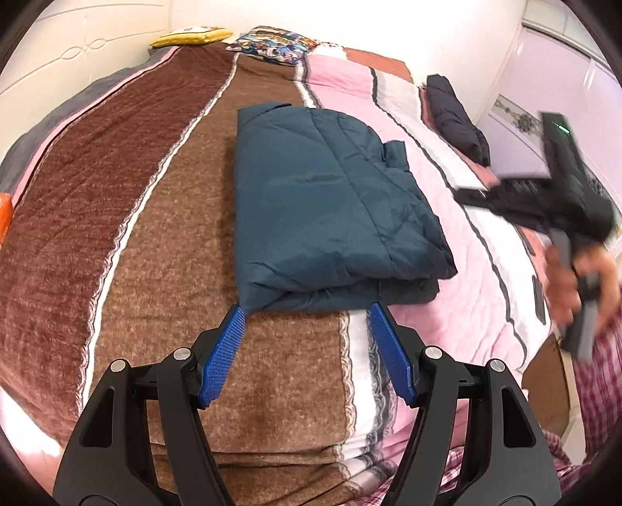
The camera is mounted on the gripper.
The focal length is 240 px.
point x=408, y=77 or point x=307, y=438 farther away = point x=408, y=77
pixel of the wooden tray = no wooden tray in this image
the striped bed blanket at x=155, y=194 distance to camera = 301mm
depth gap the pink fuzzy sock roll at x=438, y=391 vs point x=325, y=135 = not in the image
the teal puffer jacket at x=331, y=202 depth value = 232mm
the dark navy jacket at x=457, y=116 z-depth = 986mm
